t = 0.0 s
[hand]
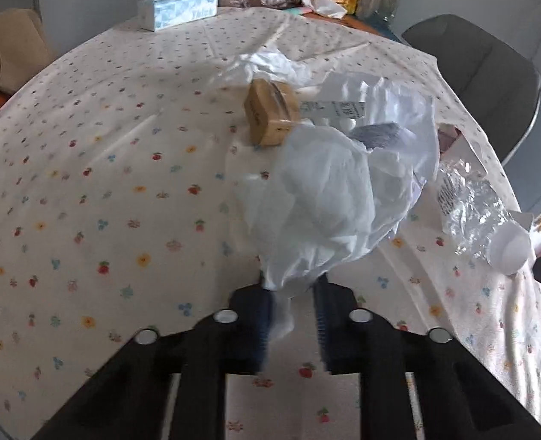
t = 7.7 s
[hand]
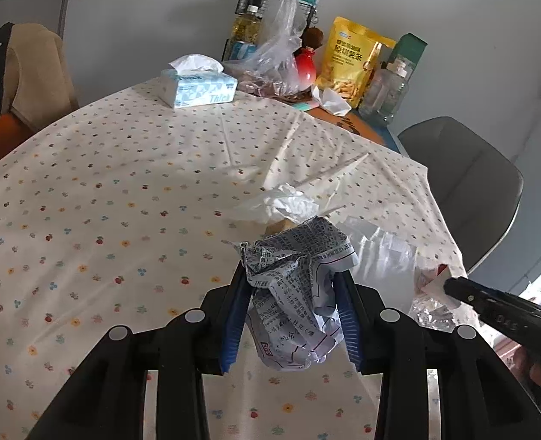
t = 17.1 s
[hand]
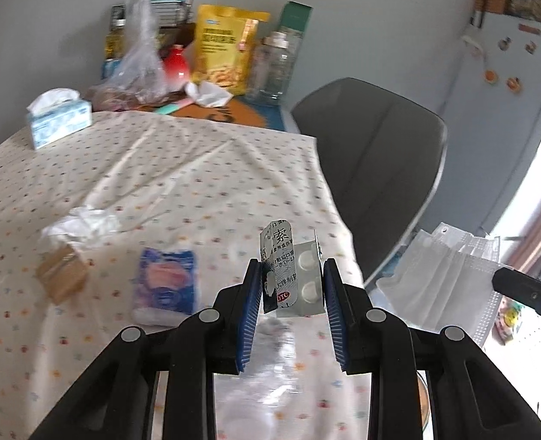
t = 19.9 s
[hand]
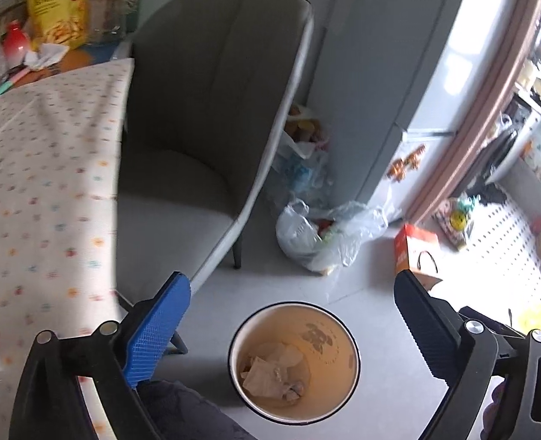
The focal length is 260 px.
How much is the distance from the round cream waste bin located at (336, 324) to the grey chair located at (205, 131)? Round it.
~54 cm
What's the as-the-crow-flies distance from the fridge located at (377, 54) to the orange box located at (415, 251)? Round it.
~82 cm
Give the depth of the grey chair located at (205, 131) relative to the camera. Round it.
~63 cm
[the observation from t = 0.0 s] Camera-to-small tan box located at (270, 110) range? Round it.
~16 cm
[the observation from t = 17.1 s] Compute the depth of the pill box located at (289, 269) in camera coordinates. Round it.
~11 cm
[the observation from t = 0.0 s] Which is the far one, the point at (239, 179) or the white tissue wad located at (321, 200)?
the point at (239, 179)
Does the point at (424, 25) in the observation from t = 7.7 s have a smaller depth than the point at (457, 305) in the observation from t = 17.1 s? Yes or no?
no
